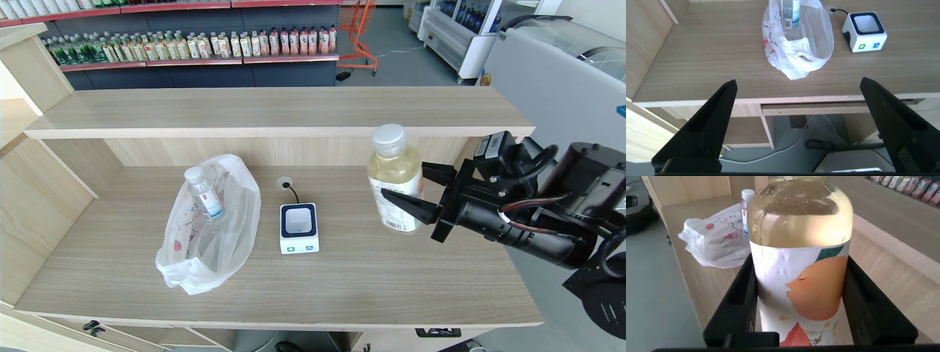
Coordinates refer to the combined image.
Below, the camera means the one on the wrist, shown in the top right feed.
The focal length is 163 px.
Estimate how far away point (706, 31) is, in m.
0.555
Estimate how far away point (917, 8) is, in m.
0.635
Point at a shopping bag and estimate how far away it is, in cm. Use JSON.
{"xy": [797, 42], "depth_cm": 33.9}
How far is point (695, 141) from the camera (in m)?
0.078
